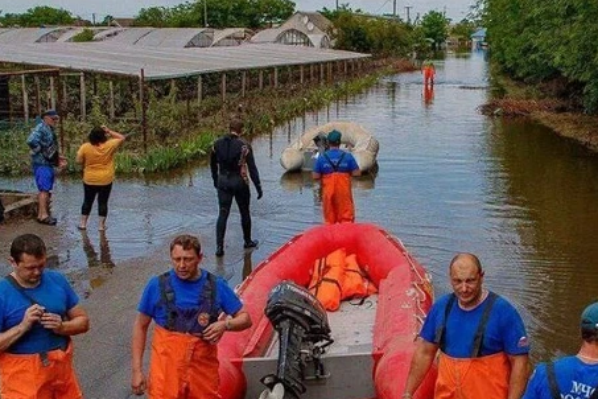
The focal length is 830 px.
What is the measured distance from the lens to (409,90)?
46948 mm

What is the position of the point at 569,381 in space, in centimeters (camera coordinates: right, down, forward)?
(117, 79, 352)

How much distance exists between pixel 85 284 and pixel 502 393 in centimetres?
645

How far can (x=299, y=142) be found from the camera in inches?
739

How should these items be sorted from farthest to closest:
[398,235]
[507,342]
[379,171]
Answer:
[379,171] > [398,235] > [507,342]

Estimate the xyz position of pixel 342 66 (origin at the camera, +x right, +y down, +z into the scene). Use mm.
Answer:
(2826, -8437, 52981)

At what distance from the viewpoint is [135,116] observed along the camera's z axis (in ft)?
74.9

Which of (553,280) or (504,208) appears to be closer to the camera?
(553,280)

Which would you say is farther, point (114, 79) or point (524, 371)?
point (114, 79)

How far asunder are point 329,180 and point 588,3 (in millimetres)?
12615

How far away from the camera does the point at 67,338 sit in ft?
15.2

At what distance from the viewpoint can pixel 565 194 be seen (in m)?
16.1

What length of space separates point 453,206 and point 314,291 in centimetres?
776

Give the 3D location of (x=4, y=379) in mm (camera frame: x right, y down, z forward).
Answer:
(-1557, 960, 4527)

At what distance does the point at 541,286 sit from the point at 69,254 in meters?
5.97

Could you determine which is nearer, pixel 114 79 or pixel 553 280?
pixel 553 280

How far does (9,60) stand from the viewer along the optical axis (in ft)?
73.9

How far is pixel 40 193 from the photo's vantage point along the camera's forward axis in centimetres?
1218

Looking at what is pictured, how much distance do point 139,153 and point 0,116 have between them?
215 inches

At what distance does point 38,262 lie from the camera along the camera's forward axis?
4.55 m

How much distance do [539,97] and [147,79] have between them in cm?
2205

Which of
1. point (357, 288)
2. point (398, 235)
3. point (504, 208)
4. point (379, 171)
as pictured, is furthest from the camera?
point (379, 171)

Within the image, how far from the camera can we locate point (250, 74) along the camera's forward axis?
36992 millimetres
